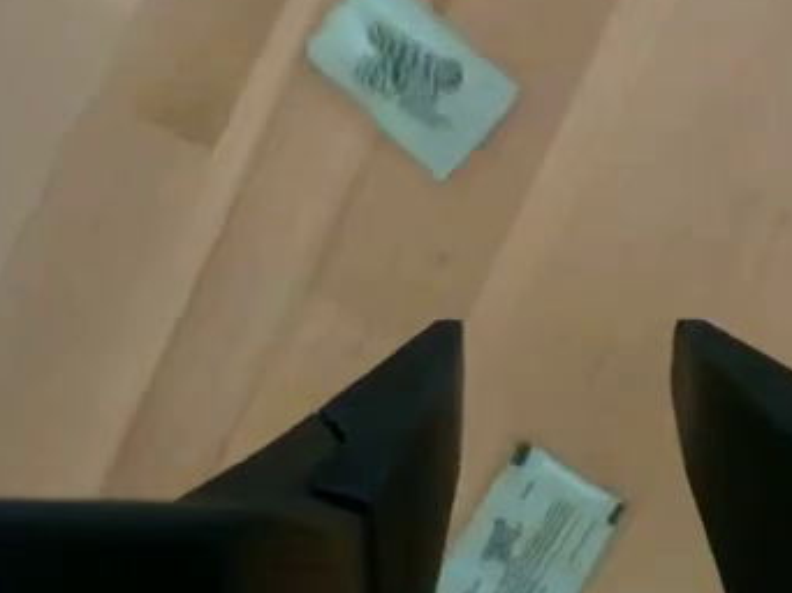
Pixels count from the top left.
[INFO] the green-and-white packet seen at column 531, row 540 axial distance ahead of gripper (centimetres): 6.3
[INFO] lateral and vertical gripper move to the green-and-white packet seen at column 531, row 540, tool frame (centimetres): right by 0.4 and down by 9.3
